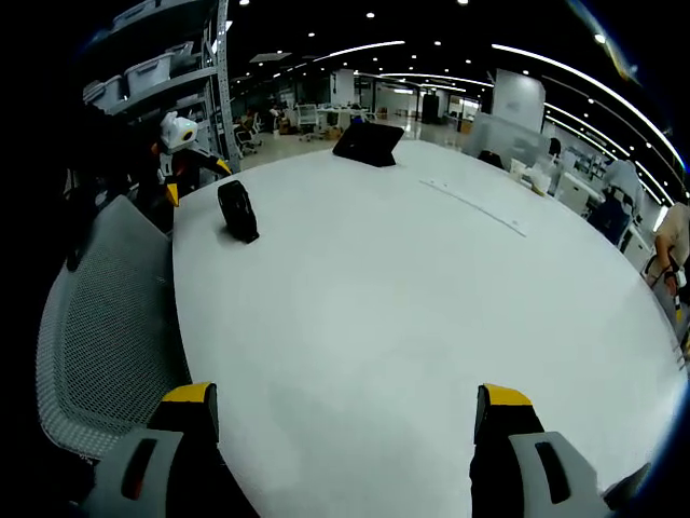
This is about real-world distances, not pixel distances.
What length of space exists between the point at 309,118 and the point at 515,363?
467.9 centimetres

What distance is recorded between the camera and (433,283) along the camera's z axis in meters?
0.27

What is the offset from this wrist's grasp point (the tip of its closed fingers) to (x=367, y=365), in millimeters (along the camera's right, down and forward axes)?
(14, 22, 70)

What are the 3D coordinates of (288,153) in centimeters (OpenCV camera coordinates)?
(-89.9, -182.9, 308.8)

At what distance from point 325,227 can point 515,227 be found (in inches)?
15.27

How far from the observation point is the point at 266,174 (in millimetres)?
534

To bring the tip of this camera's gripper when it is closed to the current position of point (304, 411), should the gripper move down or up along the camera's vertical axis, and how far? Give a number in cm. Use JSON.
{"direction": "down", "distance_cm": 5.3}

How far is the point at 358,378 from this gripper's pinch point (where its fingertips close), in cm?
6.8

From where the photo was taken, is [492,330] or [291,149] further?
[291,149]

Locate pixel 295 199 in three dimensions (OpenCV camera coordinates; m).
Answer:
(-0.098, -0.142, 0.417)

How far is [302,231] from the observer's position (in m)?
0.34

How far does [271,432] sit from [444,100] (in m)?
6.67

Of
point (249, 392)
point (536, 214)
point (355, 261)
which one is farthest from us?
point (536, 214)

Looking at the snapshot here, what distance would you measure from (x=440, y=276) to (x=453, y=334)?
0.08 m

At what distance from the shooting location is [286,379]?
7.21 inches

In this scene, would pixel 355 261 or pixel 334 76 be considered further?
pixel 334 76

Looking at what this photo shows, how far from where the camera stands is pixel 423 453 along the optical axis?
0.13 m

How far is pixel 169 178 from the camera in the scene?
0.31 m

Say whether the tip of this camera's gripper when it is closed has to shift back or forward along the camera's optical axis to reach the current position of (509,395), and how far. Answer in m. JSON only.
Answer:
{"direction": "back", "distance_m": 0.046}

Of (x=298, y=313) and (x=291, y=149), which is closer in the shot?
(x=298, y=313)

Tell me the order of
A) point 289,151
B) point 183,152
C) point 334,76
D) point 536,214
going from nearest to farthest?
1. point 183,152
2. point 536,214
3. point 289,151
4. point 334,76

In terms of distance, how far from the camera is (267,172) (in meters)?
0.55

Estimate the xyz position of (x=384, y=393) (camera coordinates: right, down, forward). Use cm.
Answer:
(3.2, 10.3, 17.6)

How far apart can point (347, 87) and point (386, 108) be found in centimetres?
112.9

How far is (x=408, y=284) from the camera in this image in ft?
0.87

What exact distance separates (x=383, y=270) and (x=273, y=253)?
0.493ft

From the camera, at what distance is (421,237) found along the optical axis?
0.33 m
